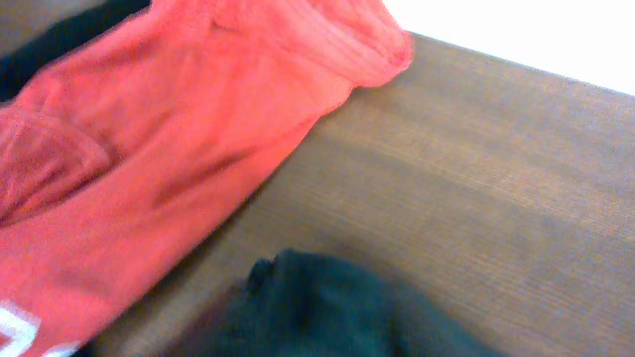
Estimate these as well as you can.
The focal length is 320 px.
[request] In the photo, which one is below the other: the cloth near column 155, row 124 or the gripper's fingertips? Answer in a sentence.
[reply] In the photo, the gripper's fingertips are below the cloth near column 155, row 124.
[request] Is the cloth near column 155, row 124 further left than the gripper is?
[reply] yes
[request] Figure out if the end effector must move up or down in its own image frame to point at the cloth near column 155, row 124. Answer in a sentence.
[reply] In image space, the end effector points at the cloth near column 155, row 124 after moving up.
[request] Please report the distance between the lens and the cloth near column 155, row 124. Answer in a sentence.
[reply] The range from the camera to the cloth near column 155, row 124 is 21.1 cm.
